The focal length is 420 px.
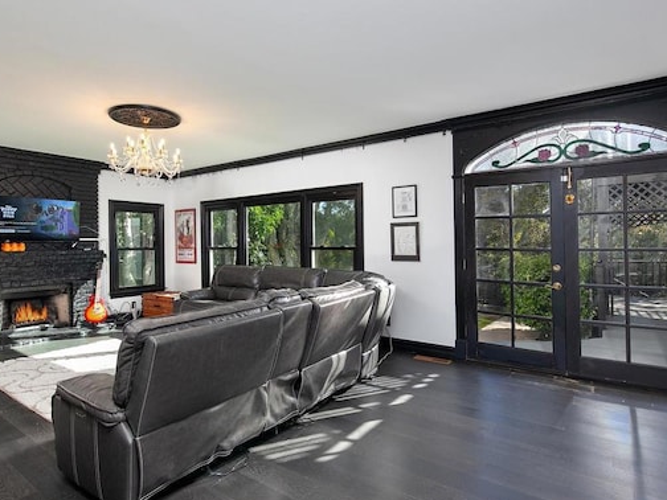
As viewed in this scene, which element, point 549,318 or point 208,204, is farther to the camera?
point 208,204

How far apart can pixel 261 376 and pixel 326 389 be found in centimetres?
94

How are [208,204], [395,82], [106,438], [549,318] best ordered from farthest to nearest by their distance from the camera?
[208,204], [549,318], [395,82], [106,438]

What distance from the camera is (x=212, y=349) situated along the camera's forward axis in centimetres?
215

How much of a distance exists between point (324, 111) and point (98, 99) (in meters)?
2.18

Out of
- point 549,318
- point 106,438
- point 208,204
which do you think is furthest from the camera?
point 208,204

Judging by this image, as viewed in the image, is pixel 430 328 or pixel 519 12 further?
pixel 430 328

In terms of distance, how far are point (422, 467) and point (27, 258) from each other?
19.0 ft

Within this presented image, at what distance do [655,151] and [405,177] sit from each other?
2310 millimetres

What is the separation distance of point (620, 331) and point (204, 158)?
563 cm

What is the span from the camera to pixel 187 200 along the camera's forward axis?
7534 millimetres

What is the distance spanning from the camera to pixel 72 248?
6.10 metres

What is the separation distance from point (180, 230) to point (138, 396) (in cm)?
612

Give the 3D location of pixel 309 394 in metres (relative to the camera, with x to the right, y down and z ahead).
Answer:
(-0.20, 1.11, 3.20)

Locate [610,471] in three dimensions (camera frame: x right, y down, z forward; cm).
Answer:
(158, 127, 255)

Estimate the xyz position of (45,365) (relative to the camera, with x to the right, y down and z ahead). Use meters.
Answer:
(-3.16, 1.27, 4.33)

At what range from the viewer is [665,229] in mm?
3919

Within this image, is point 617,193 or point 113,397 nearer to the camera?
point 113,397

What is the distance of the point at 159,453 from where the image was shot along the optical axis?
205 cm

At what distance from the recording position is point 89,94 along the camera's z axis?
3549 millimetres

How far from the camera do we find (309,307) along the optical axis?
9.50 feet

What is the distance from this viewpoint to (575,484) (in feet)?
7.90

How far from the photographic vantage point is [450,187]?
16.0ft
